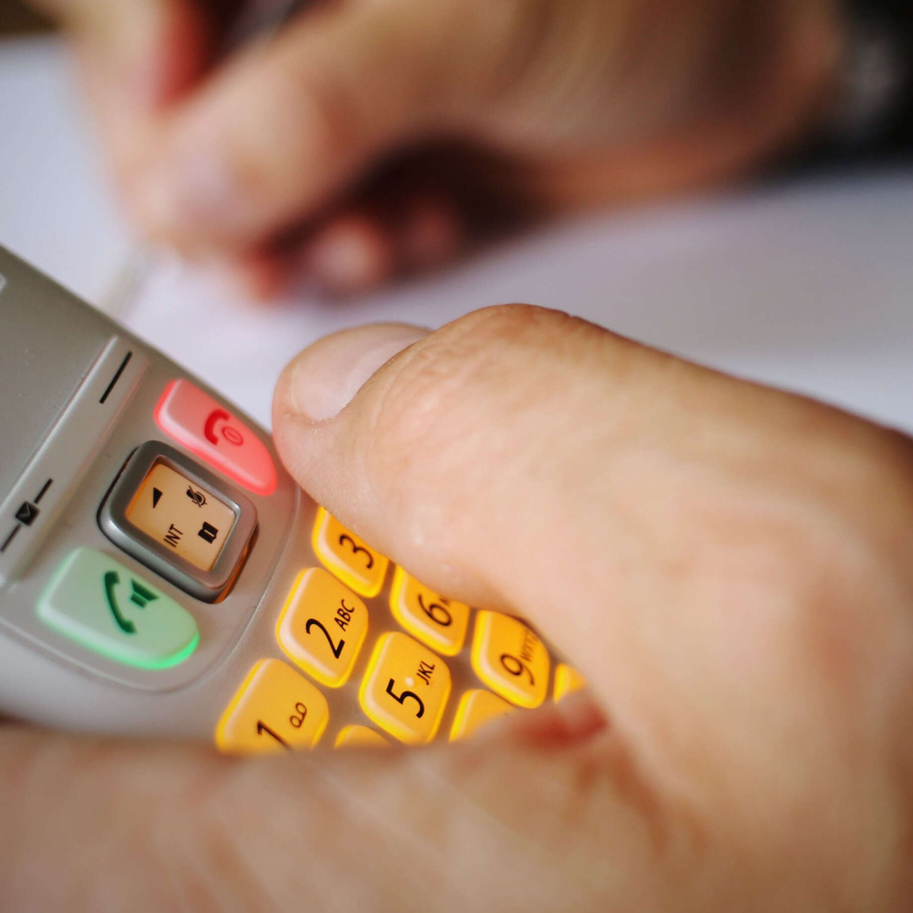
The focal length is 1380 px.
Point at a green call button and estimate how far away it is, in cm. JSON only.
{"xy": [116, 611], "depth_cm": 11.7}
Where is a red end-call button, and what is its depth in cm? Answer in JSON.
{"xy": [217, 437], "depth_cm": 13.2}
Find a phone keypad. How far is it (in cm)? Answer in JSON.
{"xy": [384, 660], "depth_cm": 12.6}
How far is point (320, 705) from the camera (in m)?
0.121
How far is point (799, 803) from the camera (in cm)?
9.3
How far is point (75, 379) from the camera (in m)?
0.124
